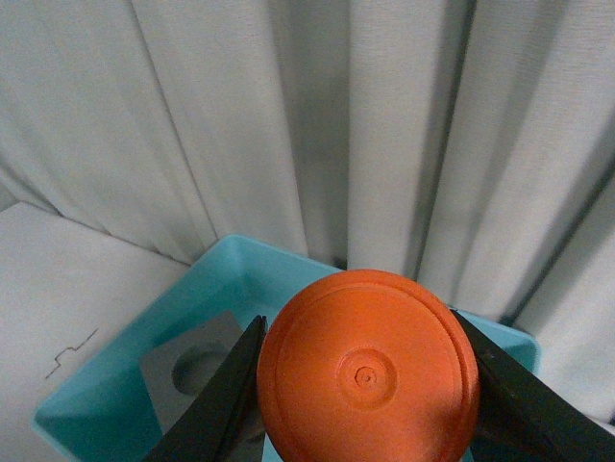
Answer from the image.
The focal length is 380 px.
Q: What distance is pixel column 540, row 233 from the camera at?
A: 9.5 inches.
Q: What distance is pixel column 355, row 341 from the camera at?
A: 3.1 inches.
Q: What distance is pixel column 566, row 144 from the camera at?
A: 7.8 inches.
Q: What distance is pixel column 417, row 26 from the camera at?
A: 7.9 inches.
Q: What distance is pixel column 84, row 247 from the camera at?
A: 23.0 inches.
